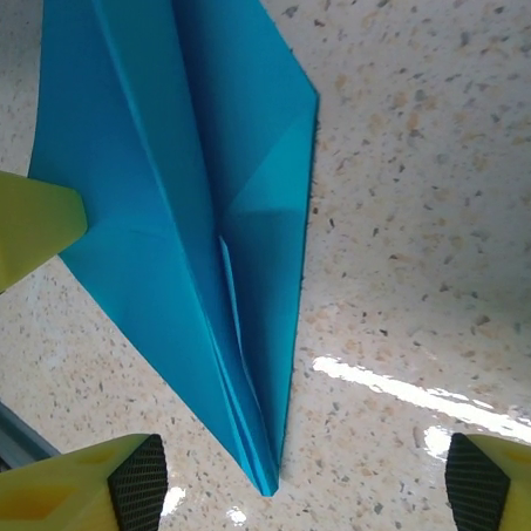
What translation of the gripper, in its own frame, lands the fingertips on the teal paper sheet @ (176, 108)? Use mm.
Left 43 mm, then up 58 mm, then forward 94 mm

